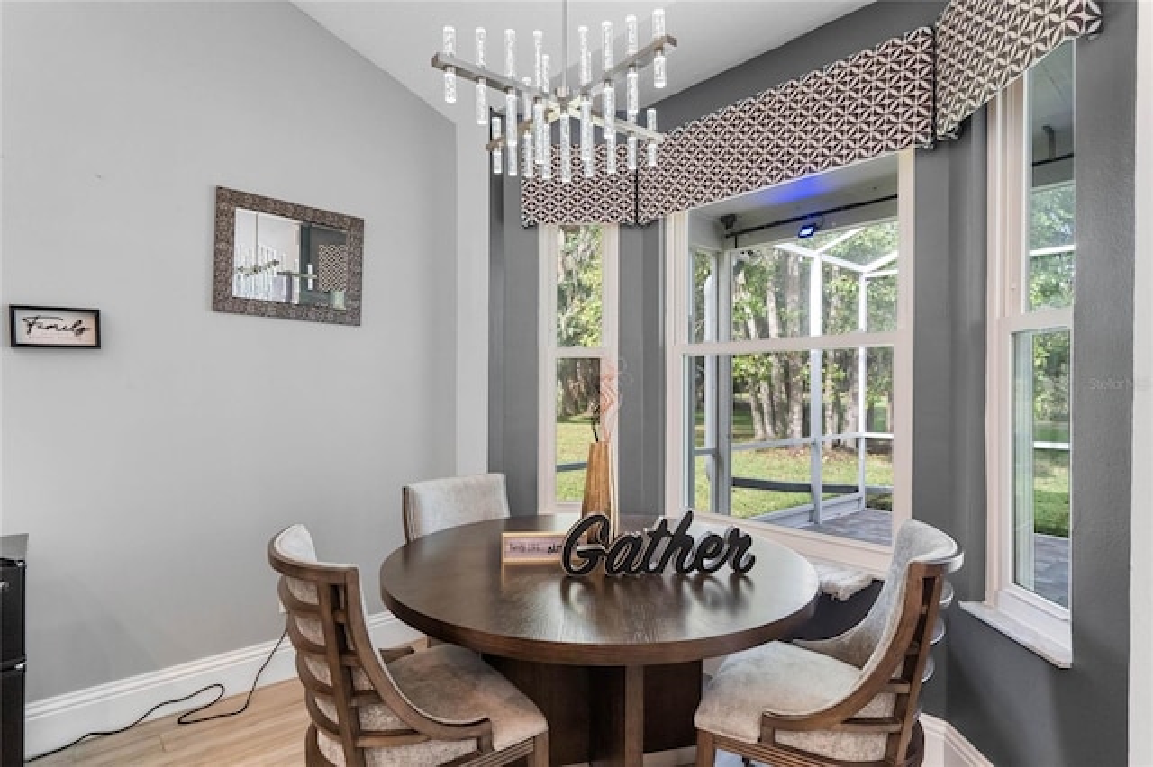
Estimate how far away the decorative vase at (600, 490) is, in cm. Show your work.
Edge pixels: (606, 441), (610, 528)
True span ≈ 27.3 cm
Span in the image = √((610 − 606)² + (528 − 441)²) = 87 px
Focal length ≈ 610 px
Depth = focal length × true span ÷ span in the image = 610 × 27.3 ÷ 87 = 191.4 cm
